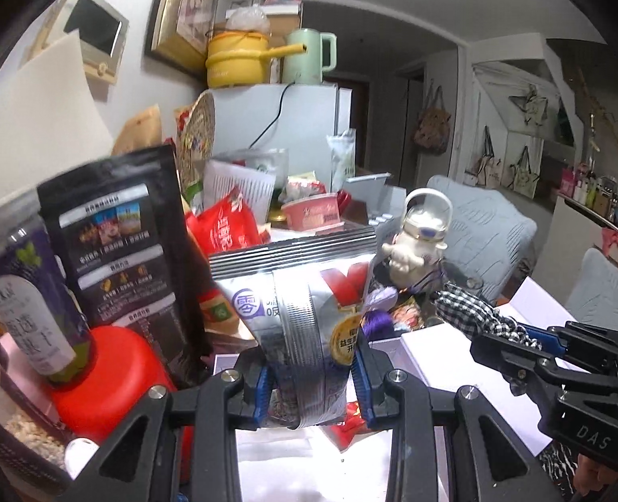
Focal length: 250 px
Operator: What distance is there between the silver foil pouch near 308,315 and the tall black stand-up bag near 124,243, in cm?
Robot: 17.7
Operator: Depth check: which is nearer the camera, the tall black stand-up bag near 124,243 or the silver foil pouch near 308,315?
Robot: silver foil pouch
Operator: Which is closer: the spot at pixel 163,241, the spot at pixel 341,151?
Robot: spot at pixel 163,241
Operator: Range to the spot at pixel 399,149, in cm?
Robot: 284.8
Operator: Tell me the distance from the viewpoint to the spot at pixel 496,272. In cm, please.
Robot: 45.2
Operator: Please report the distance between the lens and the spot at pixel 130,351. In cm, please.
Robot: 12.5
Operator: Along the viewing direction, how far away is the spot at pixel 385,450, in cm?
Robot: 18.7
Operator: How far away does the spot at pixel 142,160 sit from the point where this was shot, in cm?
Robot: 16.6
